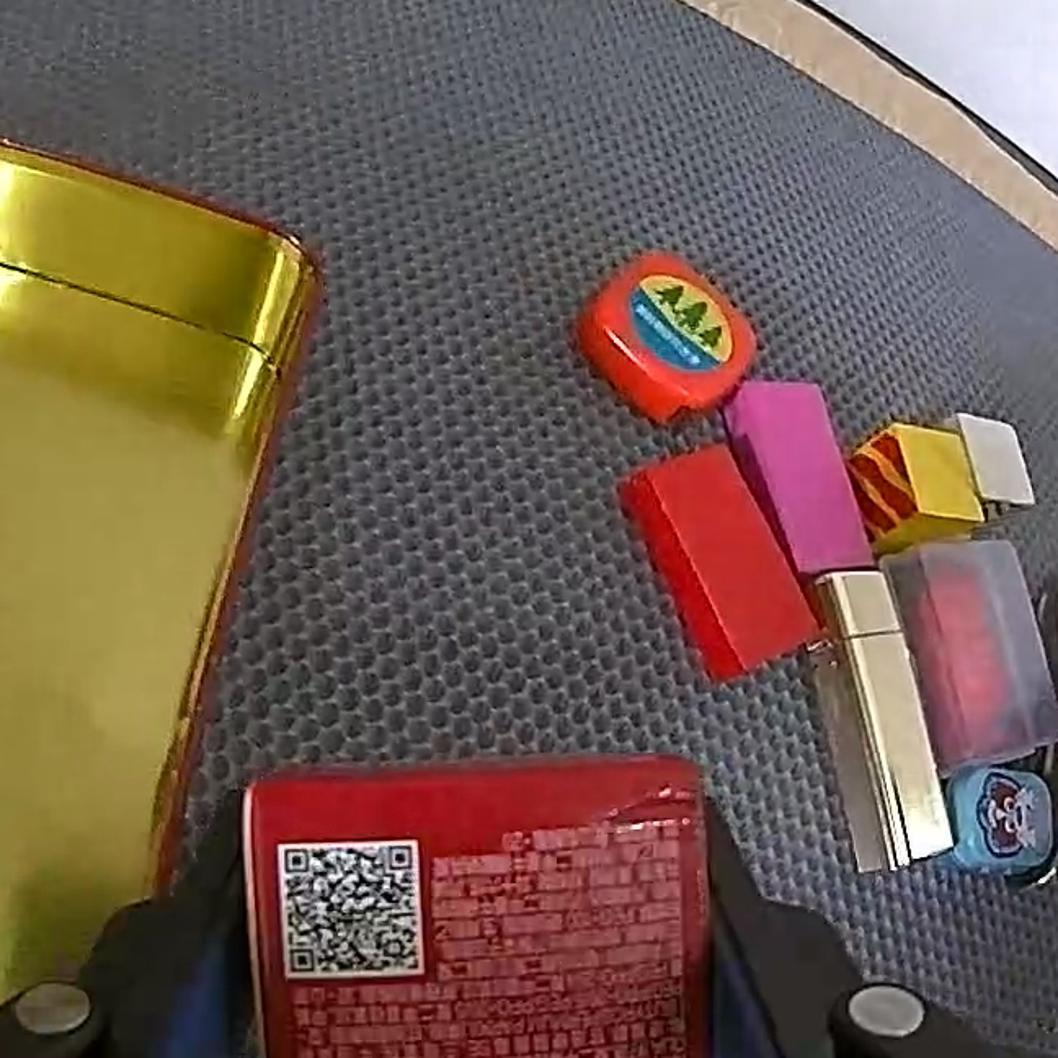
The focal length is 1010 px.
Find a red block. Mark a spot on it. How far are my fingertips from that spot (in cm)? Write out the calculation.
Where the fingertips would meet: pixel (467, 795), depth ~ 13.1 cm
Red block: pixel (696, 515), depth ~ 26.8 cm
Ahead = object depth - fingertip depth = 26.8 - 13.1 = 13.7 cm
Right of the fingertips ~ 6.2 cm
Down from the fingertips ~ -4.0 cm
Total distance = sqrt(ahead**2 + right**2 + down**2) = sqrt(13.7**2 + 6.2**2 + (-4.0)**2) = 15.6 cm
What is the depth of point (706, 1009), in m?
0.10
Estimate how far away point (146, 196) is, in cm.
20.1
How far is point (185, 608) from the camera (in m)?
0.22
